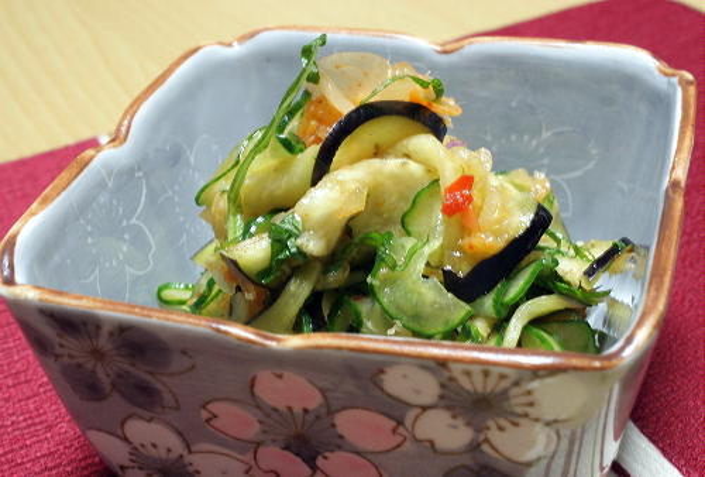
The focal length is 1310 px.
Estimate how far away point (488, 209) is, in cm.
21.6
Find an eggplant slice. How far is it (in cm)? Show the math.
Position in the image: (368, 116)
Edge pixels: (319, 150), (429, 109)
Apparent size = √((429 - 319)² + (150 - 109)²) = 117 px
Actual size ≈ 2.0 cm
Depth = focal length · actual size / apparent size = 1310 · 2.0 / 117 = 22.4 cm
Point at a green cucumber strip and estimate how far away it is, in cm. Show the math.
Position in the image: (267, 137)
Edge pixels: (227, 239), (323, 34)
Apparent size = √((323 - 227)² + (239 - 34)²) = 226 px
Actual size ≈ 3.9 cm
Depth = focal length · actual size / apparent size = 1310 · 3.9 / 226 = 22.6 cm
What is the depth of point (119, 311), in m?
0.189
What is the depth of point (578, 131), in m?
0.262
